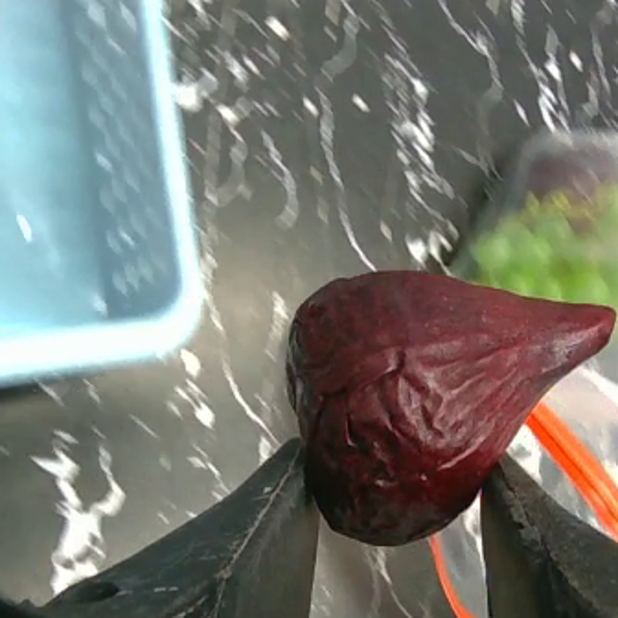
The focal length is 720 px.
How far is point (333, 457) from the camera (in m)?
0.121
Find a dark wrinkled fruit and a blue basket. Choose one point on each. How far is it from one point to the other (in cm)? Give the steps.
Dark wrinkled fruit: at (418, 372), depth ≈ 11.8 cm
Blue basket: at (30, 262), depth ≈ 25.7 cm
Offset across the image ≈ 14.2 cm
Depth offset = 25.7 - 11.8 = 13.9 cm
Distance = √(offset across the image² + depth offset²) = √(14.2² + 13.9²) = 19.9 cm
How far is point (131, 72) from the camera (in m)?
0.220
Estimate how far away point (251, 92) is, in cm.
30.9
